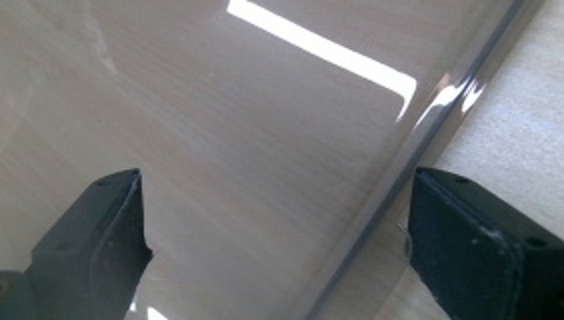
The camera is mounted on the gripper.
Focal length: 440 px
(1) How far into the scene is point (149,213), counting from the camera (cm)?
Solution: Approximately 14.3cm.
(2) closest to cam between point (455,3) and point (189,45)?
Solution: Point (455,3).
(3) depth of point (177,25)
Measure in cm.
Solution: Approximately 14.9cm.
